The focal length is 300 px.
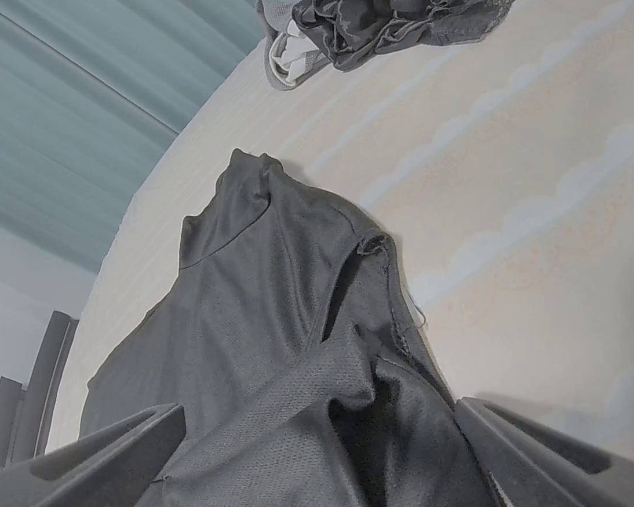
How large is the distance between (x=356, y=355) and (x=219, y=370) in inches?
5.06

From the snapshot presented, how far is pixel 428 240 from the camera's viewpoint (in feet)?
0.465

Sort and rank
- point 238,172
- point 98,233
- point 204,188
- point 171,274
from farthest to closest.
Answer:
point 98,233 > point 204,188 > point 171,274 > point 238,172

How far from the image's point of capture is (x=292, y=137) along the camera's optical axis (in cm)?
31.1

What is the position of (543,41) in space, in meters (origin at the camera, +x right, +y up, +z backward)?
(0.144, 0.134, -0.137)

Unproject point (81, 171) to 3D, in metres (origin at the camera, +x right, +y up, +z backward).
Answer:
(-1.531, 0.536, -1.598)

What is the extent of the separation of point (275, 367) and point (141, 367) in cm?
23.7

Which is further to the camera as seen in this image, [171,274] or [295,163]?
[171,274]

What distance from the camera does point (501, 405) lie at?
0.088 metres

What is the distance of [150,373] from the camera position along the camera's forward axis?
0.278 meters

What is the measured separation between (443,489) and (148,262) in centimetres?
56.1

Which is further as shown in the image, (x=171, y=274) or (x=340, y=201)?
(x=171, y=274)

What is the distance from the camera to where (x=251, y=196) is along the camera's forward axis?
0.277 m

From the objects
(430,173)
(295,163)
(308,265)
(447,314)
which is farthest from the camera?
(295,163)

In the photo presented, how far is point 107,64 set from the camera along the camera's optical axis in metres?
1.191

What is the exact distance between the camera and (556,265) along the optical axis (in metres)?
0.095

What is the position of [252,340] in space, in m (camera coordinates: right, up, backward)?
(-0.042, -0.057, -0.189)

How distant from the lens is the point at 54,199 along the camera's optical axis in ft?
5.526

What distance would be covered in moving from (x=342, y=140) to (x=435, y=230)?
132 millimetres

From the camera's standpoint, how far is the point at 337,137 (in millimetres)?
246

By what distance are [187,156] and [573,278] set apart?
85.1 cm

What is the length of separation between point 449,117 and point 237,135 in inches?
15.22

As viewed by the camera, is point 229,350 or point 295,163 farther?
point 295,163
